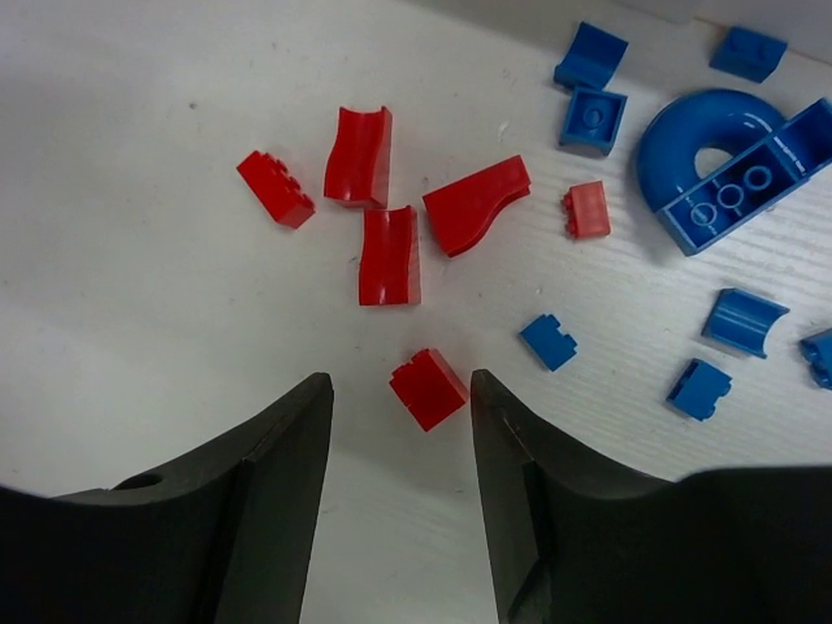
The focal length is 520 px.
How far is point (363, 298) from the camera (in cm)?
16.0
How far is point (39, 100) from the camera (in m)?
0.202
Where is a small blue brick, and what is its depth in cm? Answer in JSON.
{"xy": [749, 55], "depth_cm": 14.4}
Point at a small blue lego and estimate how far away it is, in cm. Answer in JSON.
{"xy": [555, 347], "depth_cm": 15.9}
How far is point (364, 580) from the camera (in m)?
0.179
